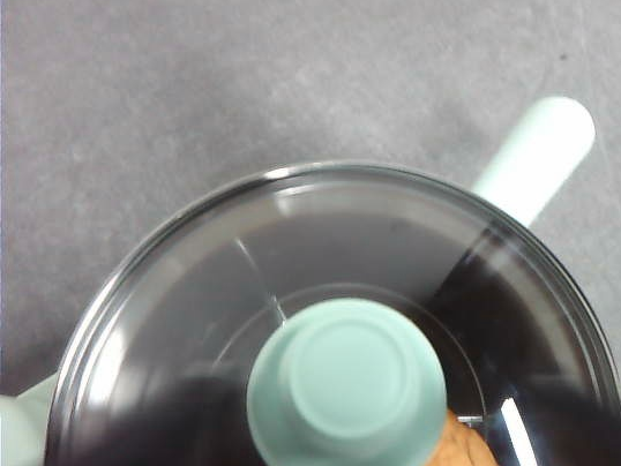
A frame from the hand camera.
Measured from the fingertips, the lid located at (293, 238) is 72 mm away.
